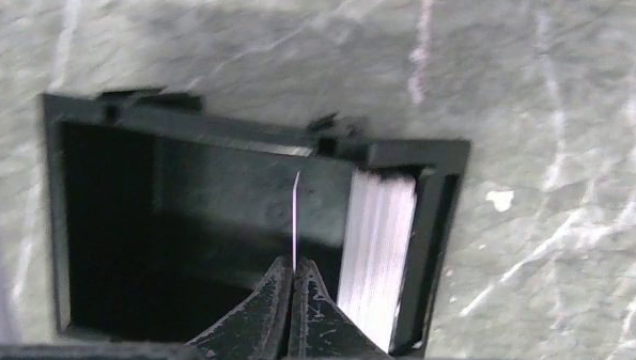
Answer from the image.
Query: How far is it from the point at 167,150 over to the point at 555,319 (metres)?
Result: It comes to 0.236 metres.
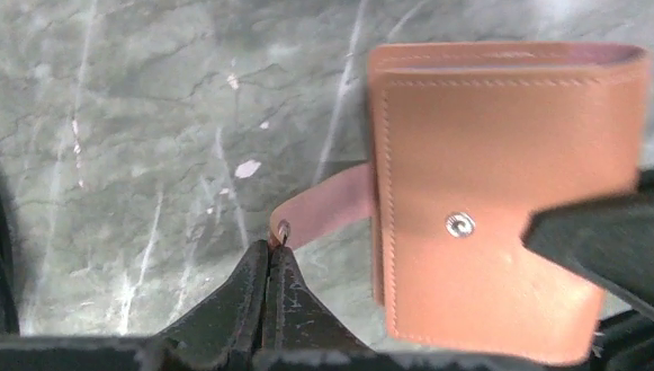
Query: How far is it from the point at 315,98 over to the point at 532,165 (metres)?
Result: It comes to 0.069 metres.
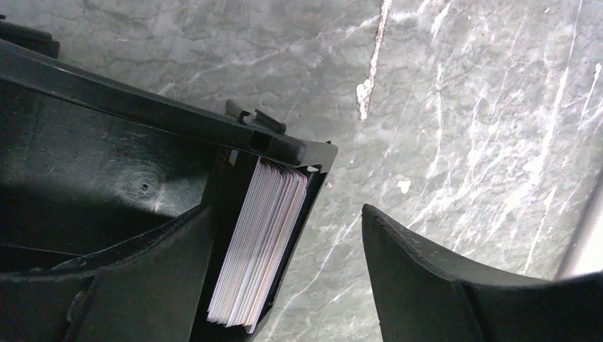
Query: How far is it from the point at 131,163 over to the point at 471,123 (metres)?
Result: It comes to 0.239 metres.
